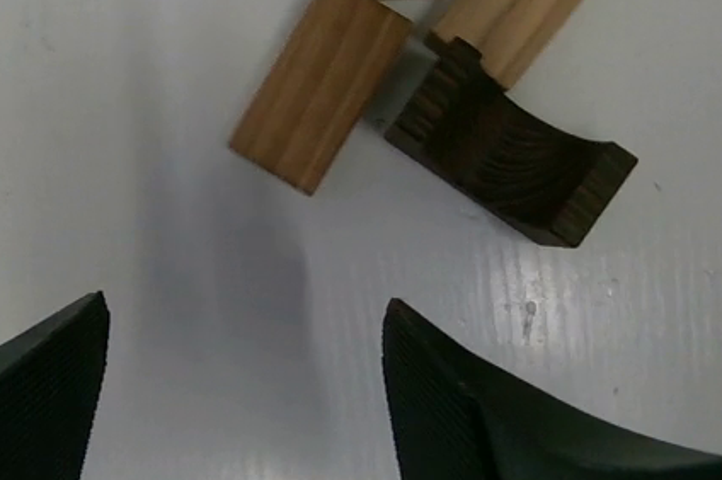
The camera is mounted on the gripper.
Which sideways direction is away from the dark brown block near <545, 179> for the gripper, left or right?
left
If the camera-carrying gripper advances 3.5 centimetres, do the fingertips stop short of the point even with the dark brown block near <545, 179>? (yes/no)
Yes.
